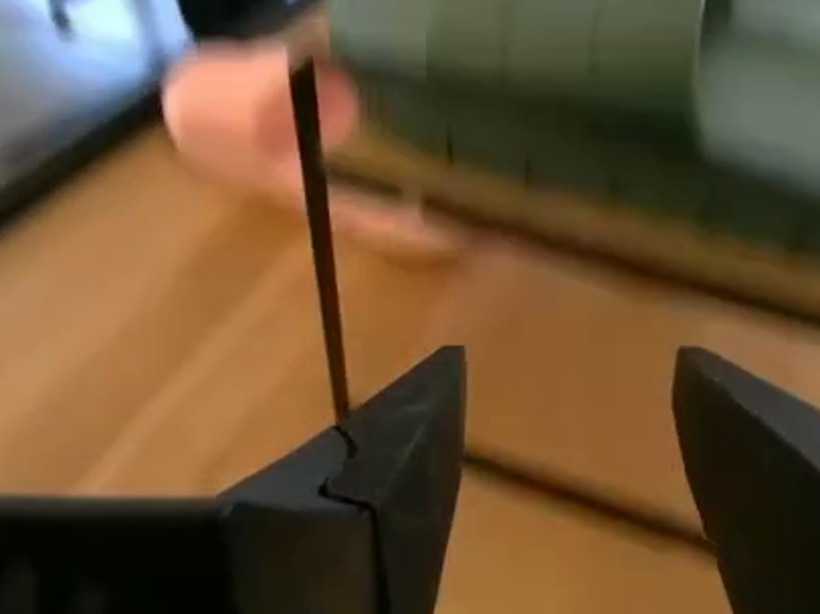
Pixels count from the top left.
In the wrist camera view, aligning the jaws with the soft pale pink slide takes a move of 176 millimetres left and 9 millimetres up.
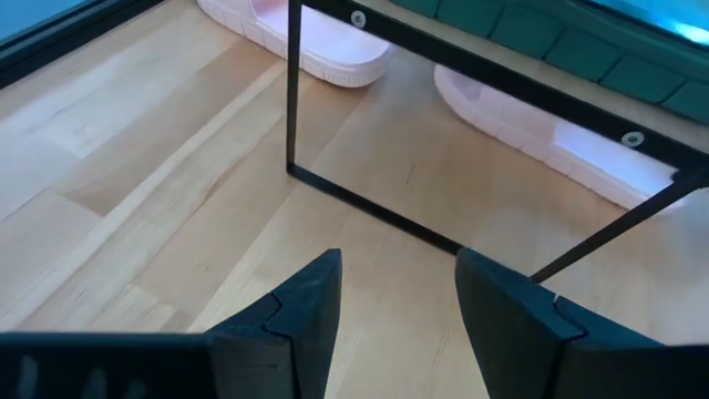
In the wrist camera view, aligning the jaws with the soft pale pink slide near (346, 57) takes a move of 22 millimetres left and 70 millimetres up.
